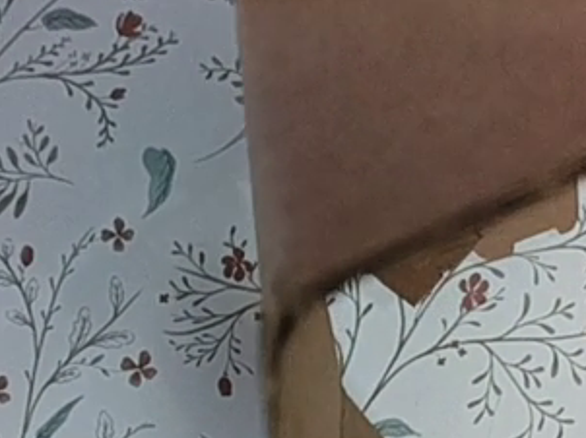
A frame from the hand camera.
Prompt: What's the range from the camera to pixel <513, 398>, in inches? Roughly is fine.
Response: 11

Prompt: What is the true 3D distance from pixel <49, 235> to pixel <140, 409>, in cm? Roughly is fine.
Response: 8

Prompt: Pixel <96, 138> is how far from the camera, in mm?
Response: 260

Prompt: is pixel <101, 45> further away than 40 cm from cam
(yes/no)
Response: no

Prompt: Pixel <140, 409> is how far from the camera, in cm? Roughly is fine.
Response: 26

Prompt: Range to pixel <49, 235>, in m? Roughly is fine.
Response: 0.26

